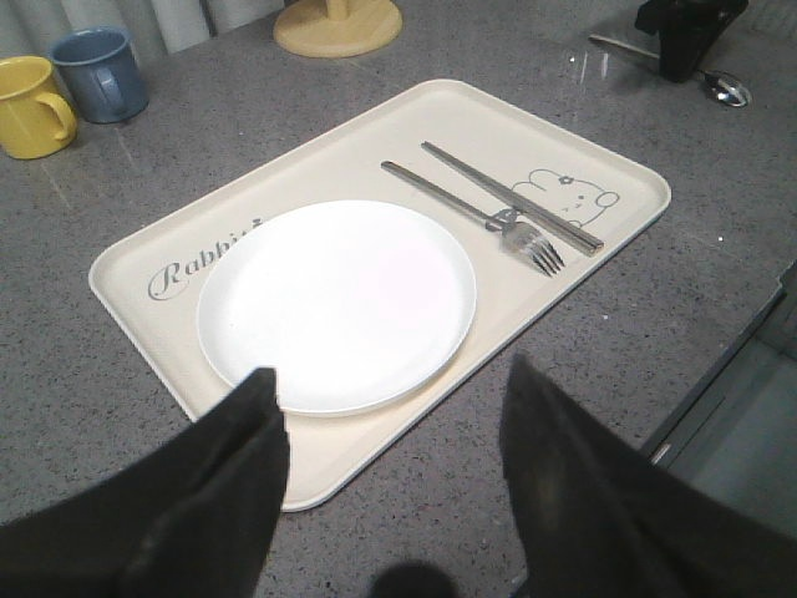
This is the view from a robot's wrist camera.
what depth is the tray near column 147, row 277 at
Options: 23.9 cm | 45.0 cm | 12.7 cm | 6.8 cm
45.0 cm
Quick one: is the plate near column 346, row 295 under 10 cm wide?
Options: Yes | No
No
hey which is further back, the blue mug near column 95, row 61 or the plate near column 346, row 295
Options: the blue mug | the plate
the blue mug
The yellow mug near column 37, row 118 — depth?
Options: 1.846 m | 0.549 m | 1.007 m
0.549 m
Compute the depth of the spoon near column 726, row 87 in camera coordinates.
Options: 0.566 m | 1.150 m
0.566 m
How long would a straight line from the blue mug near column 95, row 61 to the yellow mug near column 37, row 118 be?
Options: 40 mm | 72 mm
72 mm
